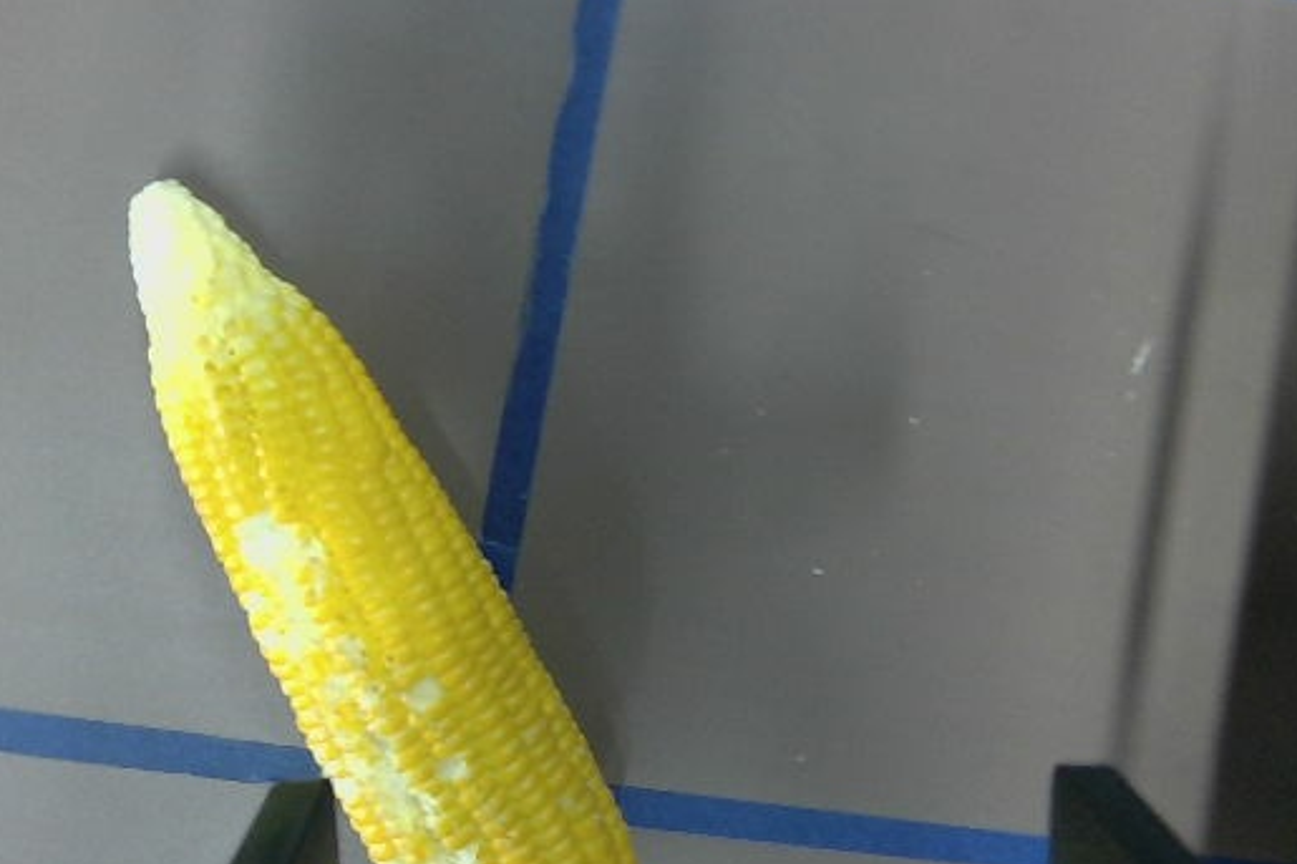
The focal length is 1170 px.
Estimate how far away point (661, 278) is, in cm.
28.2
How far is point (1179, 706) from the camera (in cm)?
31.3
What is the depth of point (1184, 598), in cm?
31.2
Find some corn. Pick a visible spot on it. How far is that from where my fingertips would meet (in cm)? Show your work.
Where the fingertips would meet: at (684, 798), depth ≈ 16.0 cm
Corn: at (431, 716), depth ≈ 23.2 cm
Forward = object depth - fingertip depth = 23.2 - 16.0 = 7.2 cm
Right of the fingertips ≈ -4.4 cm
Down from the fingertips ≈ 0.9 cm
Distance = √(forward² + right² + down²) = √(7.2² + (-4.4)² + 0.9²) = 8.5 cm
